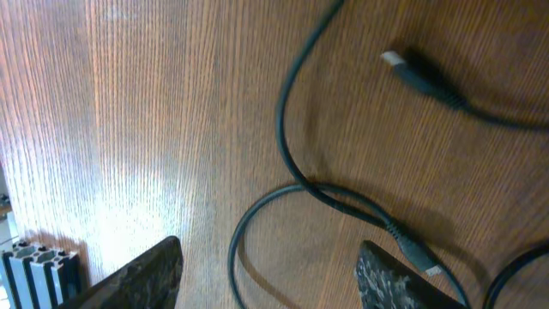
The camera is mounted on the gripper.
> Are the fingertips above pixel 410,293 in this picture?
Yes.
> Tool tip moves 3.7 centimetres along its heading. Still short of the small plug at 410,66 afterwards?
Yes.
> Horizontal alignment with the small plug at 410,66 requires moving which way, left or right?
Right.
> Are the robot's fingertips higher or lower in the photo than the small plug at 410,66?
Lower.
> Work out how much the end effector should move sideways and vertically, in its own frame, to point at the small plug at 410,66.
Right 7.7 centimetres, up 4.8 centimetres.
